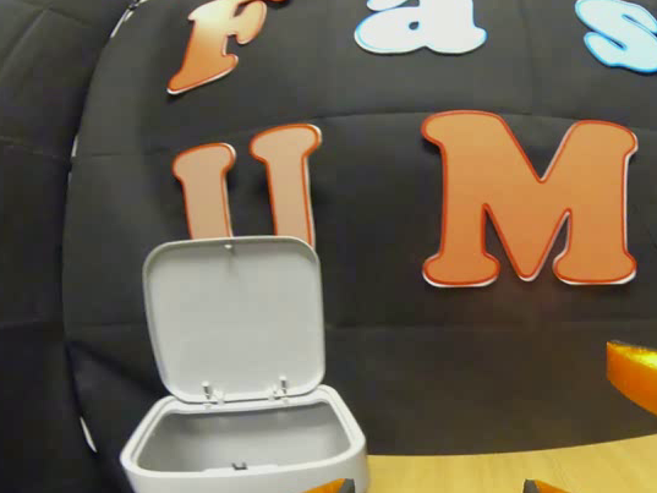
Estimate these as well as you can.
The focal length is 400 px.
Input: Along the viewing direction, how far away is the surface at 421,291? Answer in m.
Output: 0.682 m
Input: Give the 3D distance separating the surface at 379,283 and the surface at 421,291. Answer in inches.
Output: 3.1 in
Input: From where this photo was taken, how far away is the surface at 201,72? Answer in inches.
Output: 32.7 in
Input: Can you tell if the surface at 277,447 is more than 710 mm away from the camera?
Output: nope
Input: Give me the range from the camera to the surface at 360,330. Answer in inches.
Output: 28.7 in
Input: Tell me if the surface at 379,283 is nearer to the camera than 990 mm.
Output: yep
